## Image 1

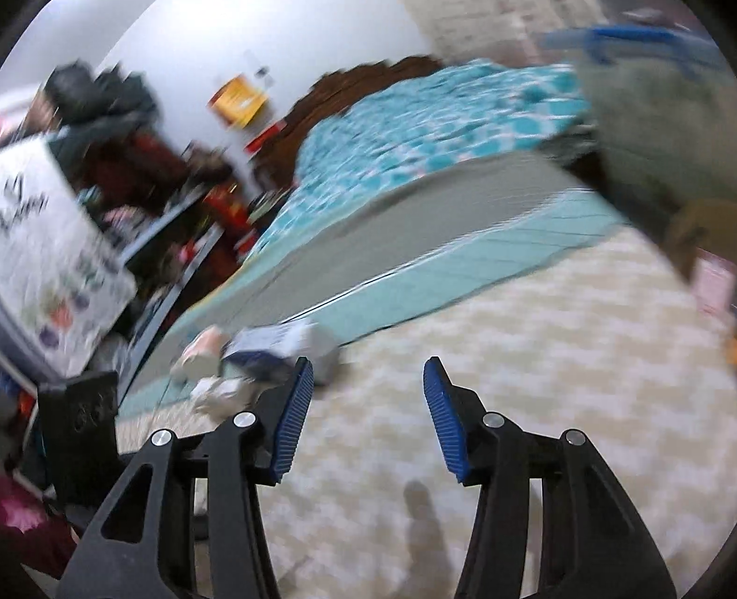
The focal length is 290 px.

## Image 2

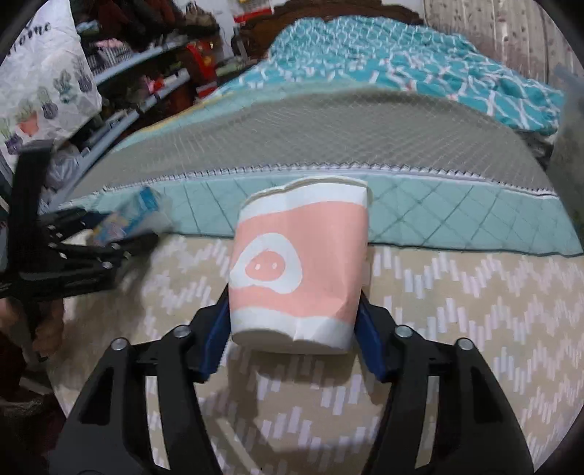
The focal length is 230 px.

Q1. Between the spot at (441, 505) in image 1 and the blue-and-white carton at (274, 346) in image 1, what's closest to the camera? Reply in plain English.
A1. Looks like the spot at (441, 505) in image 1.

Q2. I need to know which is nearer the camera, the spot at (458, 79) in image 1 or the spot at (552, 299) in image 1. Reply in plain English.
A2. I'd say the spot at (552, 299) in image 1.

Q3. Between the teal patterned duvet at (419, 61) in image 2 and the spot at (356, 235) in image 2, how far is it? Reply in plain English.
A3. About 32.7 inches, straight-line.

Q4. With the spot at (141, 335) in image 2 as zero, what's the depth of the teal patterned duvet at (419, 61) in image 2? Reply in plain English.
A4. 14.5 inches.

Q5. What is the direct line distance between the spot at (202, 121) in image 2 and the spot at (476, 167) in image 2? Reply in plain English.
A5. I'd say 19.5 inches.

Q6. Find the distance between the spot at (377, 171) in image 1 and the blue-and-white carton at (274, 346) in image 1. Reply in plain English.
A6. About 21.9 inches.

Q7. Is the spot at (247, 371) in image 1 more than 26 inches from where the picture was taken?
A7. No

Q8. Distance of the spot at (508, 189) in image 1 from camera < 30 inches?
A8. Yes

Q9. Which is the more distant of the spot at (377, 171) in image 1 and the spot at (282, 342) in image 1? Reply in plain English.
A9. The spot at (377, 171) in image 1 is deeper.

